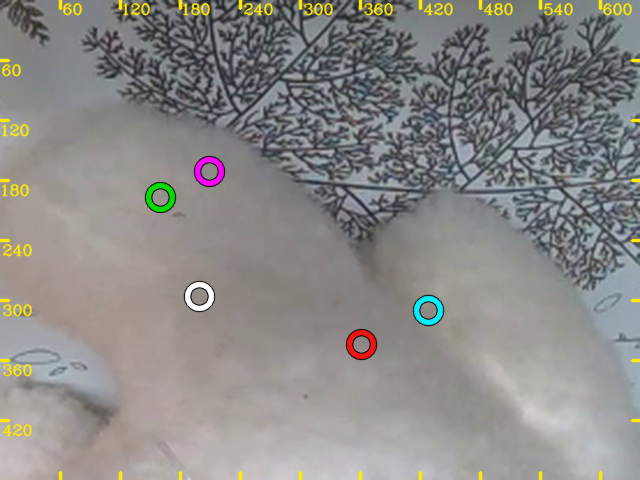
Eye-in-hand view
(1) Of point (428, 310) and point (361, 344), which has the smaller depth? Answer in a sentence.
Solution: Between point (428, 310) and point (361, 344), the lens is nearest to point (361, 344).
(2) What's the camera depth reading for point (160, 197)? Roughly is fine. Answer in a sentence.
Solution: The z-distance from the camera to point (160, 197) is 157 millimetres.
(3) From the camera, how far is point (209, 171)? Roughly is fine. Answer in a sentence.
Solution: The depth of point (209, 171) is 161 millimetres.
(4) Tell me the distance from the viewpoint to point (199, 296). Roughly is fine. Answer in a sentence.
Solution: The camera sees point (199, 296) at a depth of 147 millimetres.
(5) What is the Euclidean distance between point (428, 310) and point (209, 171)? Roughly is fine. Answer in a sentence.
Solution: Measured in 3D, the distance from point (428, 310) to point (209, 171) is 49 millimetres.
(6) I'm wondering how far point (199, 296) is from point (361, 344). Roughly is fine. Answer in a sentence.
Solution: Between point (361, 344) and point (199, 296), the distance is 28 millimetres.
